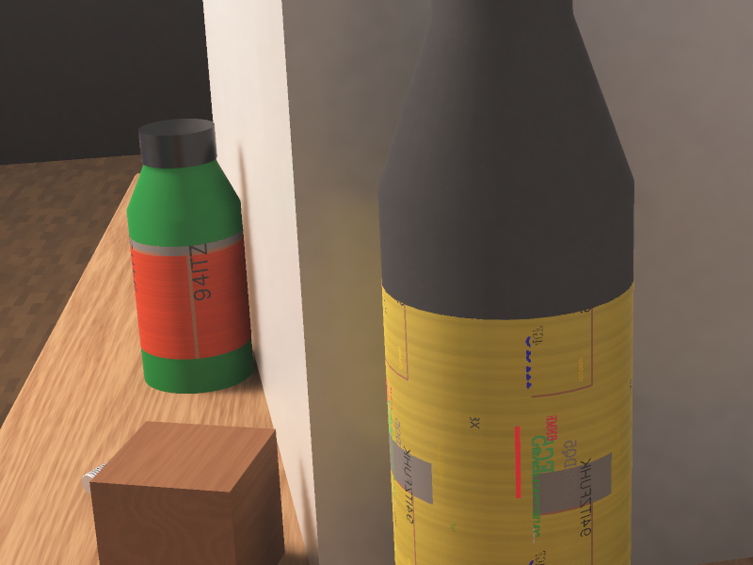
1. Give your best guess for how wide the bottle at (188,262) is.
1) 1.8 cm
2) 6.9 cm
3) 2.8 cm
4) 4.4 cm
4) 4.4 cm
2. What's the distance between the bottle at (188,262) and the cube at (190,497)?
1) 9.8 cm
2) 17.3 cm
2) 17.3 cm
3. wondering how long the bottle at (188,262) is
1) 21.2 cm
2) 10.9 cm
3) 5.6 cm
2) 10.9 cm
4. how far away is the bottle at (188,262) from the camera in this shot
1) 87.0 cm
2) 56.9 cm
2) 56.9 cm
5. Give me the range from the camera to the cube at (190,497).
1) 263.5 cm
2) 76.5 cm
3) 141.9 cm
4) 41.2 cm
4) 41.2 cm
